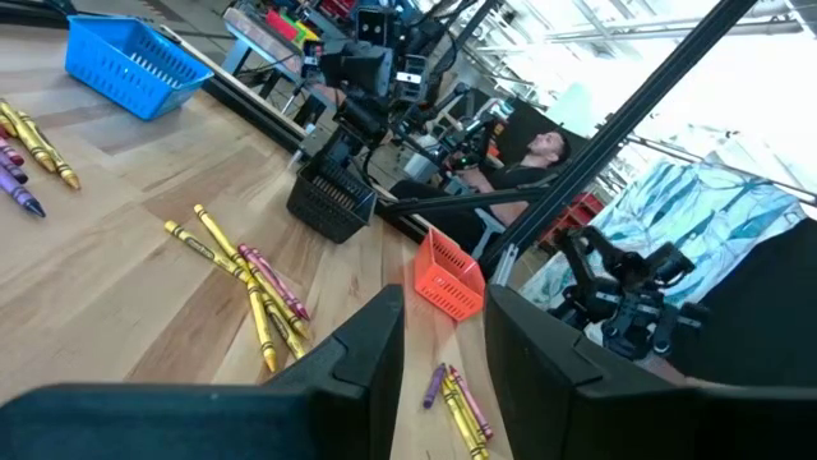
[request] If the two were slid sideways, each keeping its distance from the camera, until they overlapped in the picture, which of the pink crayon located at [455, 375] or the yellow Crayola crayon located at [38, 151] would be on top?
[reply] the yellow Crayola crayon
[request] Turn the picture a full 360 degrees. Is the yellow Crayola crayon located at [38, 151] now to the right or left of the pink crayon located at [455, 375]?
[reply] left
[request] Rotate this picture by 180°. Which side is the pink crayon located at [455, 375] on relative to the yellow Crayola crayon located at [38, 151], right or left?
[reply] left
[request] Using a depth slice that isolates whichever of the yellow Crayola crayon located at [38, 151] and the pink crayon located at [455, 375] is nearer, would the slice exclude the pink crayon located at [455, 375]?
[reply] yes
